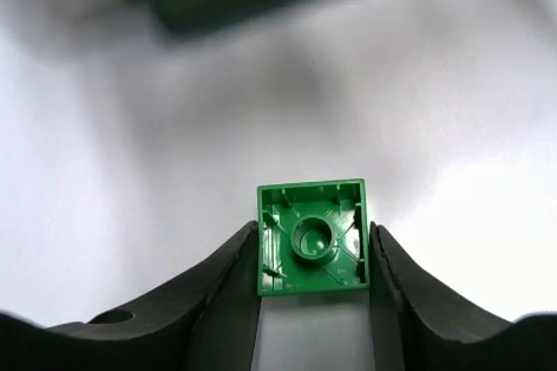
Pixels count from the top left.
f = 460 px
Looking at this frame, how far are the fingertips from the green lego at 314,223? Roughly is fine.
11 millimeters.
